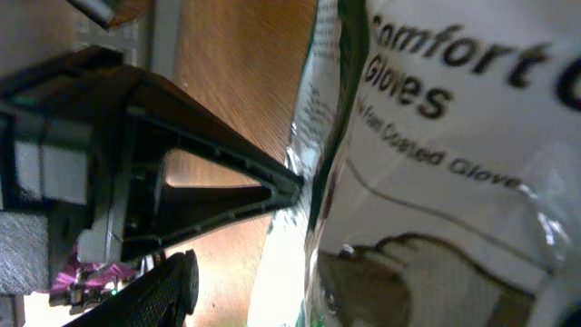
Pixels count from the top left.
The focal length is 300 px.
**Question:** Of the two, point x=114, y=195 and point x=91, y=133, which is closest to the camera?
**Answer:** point x=91, y=133

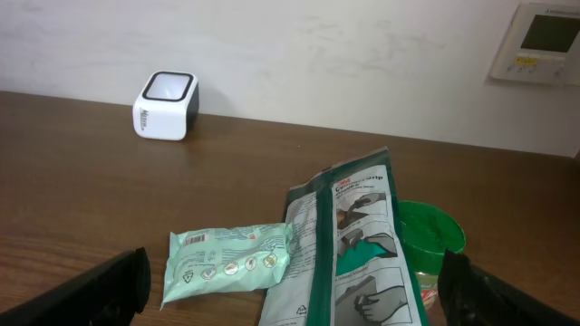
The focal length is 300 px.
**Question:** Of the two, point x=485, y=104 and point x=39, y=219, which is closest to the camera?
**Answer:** point x=39, y=219

